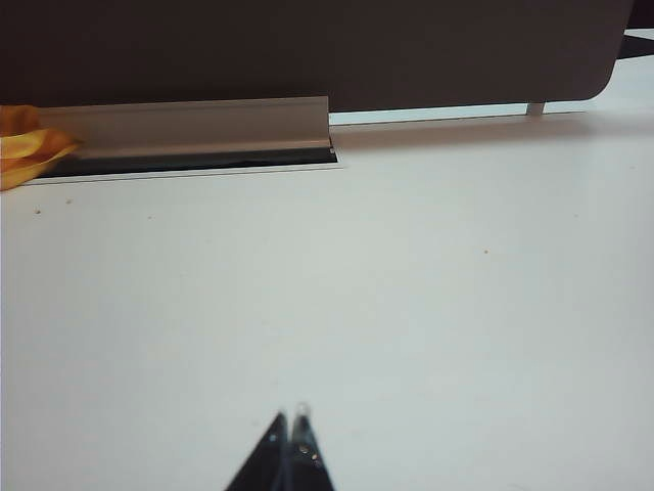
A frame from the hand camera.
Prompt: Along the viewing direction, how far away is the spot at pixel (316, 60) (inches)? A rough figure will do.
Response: It's roughly 24 inches from the lens.

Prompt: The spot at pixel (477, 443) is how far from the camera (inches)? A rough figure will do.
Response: Around 9 inches.

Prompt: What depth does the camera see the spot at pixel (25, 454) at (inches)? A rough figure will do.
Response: Somewhere near 9 inches.

